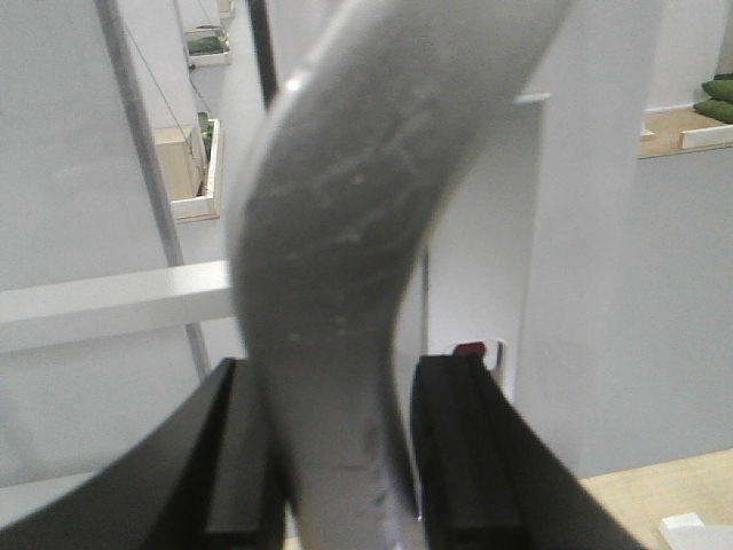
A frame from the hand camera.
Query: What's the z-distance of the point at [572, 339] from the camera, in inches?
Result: ~8.0 inches
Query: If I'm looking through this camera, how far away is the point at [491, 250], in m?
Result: ~0.192 metres
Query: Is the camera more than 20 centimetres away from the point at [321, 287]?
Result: no
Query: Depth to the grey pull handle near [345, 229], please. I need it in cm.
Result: ~6.6 centimetres
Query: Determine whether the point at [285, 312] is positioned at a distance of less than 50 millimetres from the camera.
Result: no
